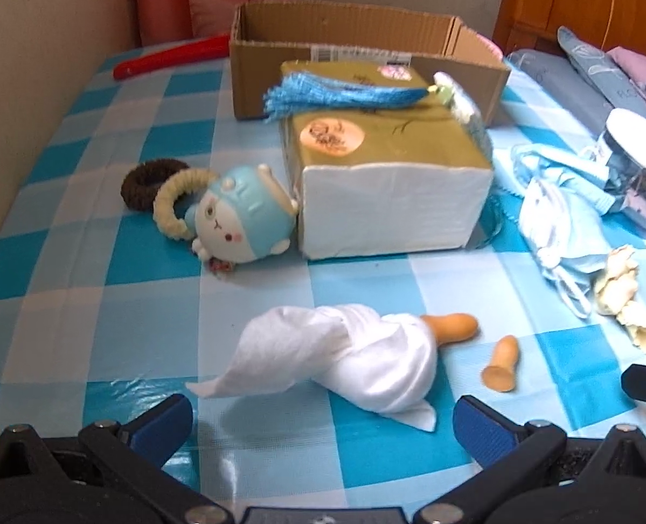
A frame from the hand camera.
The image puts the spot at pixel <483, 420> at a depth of 0.11 meters.
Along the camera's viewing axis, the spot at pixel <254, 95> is 0.29 meters out.
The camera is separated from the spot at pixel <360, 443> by 0.15 meters.
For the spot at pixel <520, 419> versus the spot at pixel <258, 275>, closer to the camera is the spot at pixel <520, 419>.
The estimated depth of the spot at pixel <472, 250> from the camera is 0.22 meters.
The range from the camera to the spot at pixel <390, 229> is 0.20 meters.
